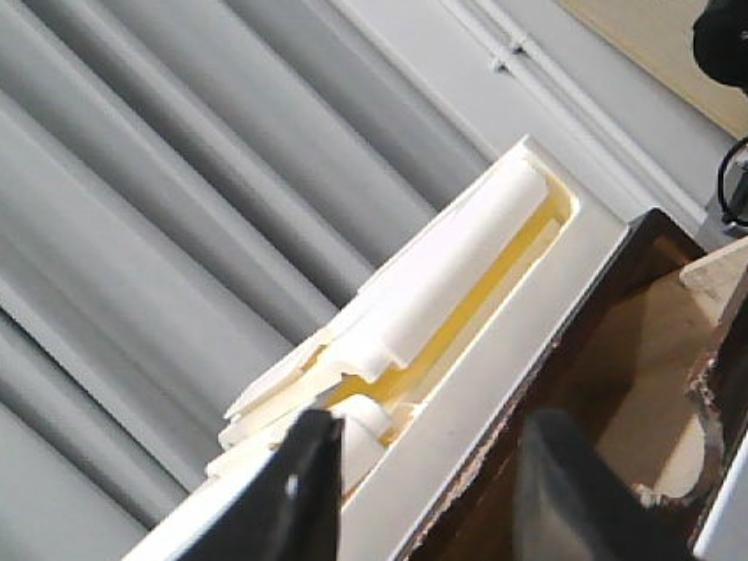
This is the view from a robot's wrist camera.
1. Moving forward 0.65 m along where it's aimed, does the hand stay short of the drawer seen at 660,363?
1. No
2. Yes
1. No
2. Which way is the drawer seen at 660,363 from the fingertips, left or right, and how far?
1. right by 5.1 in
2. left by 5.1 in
1. right by 5.1 in
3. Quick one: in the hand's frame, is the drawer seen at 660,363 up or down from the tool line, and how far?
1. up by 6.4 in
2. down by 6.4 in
2. down by 6.4 in
